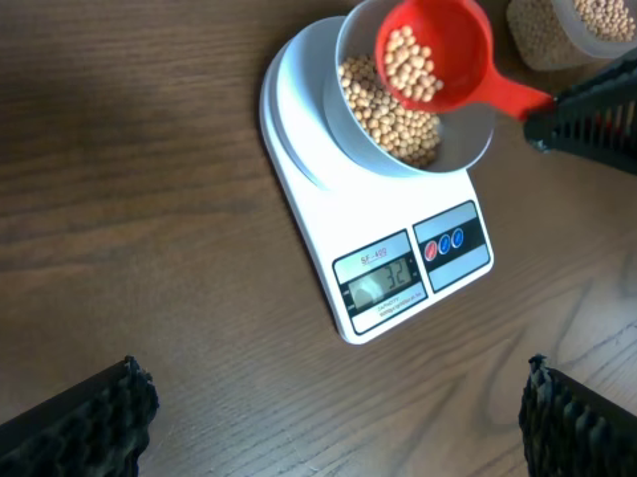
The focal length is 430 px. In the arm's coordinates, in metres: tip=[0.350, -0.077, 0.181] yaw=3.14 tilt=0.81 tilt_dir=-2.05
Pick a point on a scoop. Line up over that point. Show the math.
Scoop: pixel (449, 21)
Spot straight below the gripper: (202, 361)
Offset right in the image: about 0.096 m
Offset up in the image: about 0.183 m
Image right, in the arm's axes = (cos(yaw), sin(yaw)) = (cos(3.14), sin(3.14)) = (-1.000, 0.002)
Image up, in the arm's axes = (-sin(yaw), cos(yaw)) = (-0.002, -1.000)
Move = offset right * image right + offset up * image up = 0.096 * (-1.000, 0.002) + 0.183 * (-0.002, -1.000) = (-0.096, -0.183) m
New position = tip + move = (0.350, -0.077) + (-0.096, -0.183) = (0.254, -0.260) m
Length of the move = sqrt((-0.096)^2 + (-0.183)^2) = 0.207 m
Already lined up (within 0.02 m)? 0.207 >= 0.02, so no
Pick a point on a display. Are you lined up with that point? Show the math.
Display: pixel (389, 277)
Spot straight below the gripper: (202, 361)
Offset right in the image: about 0.123 m
Offset up in the image: about 0.058 m
Image right, in the arm's axes = (cos(yaw), sin(yaw)) = (cos(3.14), sin(3.14)) = (-1.000, 0.002)
Image up, in the arm's axes = (-sin(yaw), cos(yaw)) = (-0.002, -1.000)
Move = offset right * image right + offset up * image up = 0.123 * (-1.000, 0.002) + 0.058 * (-0.002, -1.000) = (-0.123, -0.058) m
New position = tip + move = (0.350, -0.077) + (-0.123, -0.058) = (0.227, -0.135) m
Length of the move = sqrt((-0.123)^2 + (-0.058)^2) = 0.136 m
Lined up (within 0.02 m)? 0.136 >= 0.02, so no
